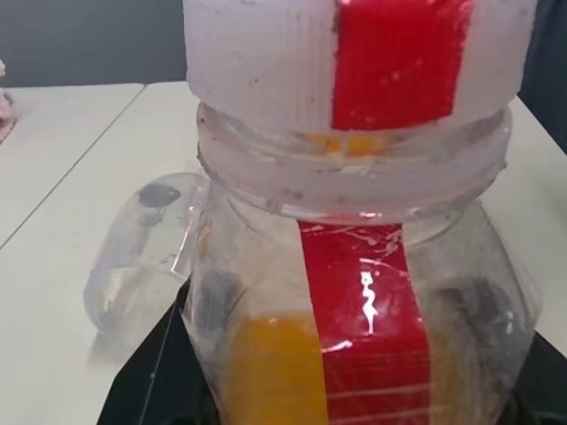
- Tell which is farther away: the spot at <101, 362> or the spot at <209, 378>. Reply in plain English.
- The spot at <101, 362>, it's more distant.
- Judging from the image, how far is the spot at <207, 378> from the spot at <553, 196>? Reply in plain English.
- About 33.4 cm apart.
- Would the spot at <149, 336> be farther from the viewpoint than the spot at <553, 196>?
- nope
